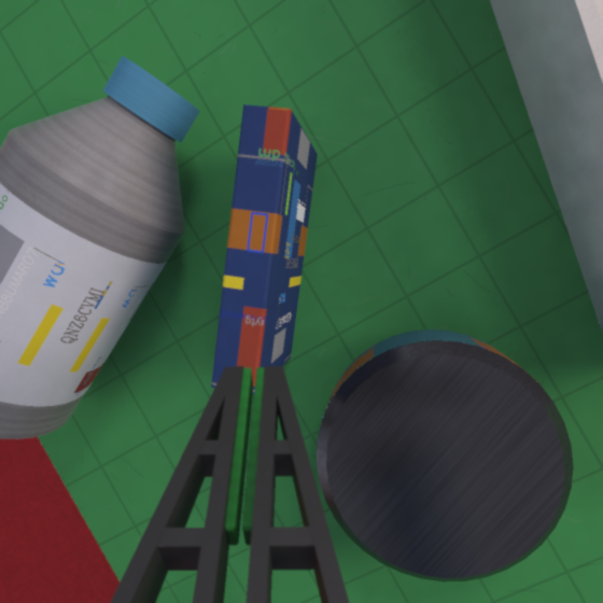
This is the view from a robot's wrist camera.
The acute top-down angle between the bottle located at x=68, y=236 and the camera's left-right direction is 56°.
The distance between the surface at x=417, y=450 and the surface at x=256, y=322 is 7.1 centimeters.
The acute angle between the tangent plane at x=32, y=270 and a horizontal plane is 21°.
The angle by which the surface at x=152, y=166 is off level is 66°.
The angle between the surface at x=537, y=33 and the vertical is 0°.
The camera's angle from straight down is 11°.
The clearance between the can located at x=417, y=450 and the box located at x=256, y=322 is 2.2 centimeters.
